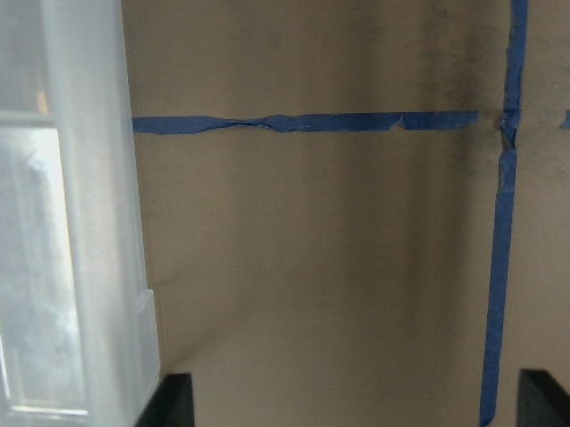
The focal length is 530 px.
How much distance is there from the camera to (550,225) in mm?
299

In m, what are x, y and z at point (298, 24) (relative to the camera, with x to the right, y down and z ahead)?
(0.007, -0.101, 0.280)

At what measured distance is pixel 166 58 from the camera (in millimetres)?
293

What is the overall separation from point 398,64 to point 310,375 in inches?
7.87

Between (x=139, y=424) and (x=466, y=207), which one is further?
(x=466, y=207)

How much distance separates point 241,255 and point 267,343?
61 mm

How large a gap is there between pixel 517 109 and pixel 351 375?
0.191 m

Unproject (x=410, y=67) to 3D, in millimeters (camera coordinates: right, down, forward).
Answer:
(67, -79, 280)

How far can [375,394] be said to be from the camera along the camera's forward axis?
34.5cm

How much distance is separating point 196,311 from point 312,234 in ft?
0.291

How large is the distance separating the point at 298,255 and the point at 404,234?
6.4 cm

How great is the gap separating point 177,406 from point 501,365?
10.18 inches

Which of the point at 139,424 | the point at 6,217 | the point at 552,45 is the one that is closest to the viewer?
the point at 139,424

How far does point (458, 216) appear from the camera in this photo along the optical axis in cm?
30.3

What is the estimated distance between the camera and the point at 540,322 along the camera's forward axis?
31.9 cm

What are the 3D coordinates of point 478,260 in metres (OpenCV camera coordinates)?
(0.114, 0.028, 0.310)

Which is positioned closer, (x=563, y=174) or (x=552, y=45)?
(x=552, y=45)

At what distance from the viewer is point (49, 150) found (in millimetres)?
303

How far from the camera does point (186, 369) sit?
0.354 m

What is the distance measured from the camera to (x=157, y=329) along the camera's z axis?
0.347m

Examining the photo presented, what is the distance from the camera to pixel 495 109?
282 mm

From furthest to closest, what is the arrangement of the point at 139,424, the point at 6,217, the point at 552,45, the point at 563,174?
the point at 6,217, the point at 563,174, the point at 552,45, the point at 139,424

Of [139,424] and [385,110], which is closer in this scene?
[139,424]
